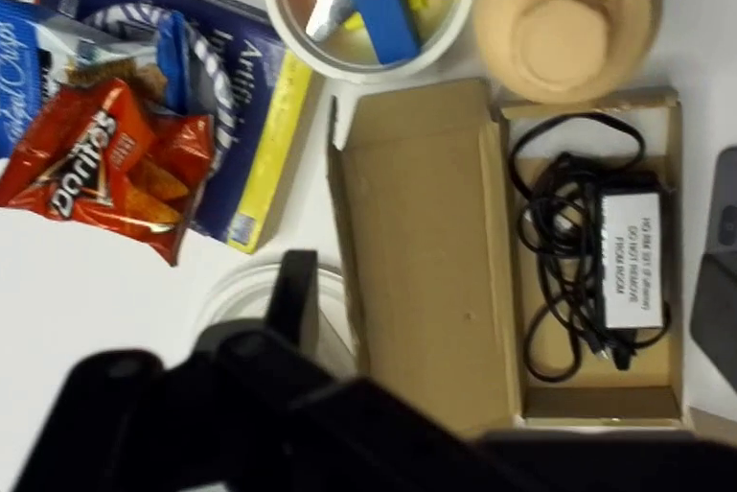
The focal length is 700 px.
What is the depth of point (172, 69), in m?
0.515
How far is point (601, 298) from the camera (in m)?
0.521
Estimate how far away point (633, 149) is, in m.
0.524
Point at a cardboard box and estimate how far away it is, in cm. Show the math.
Location: (439, 268)
Endpoints: (343, 259), (678, 255)
Size in pixels = √((678 - 343)² + (259 - 255)²) = 335 px
Physical size ≈ 25.4 cm
Depth = focal length · physical size / size in pixels = 700 · 25.4 / 335 = 53.1 cm
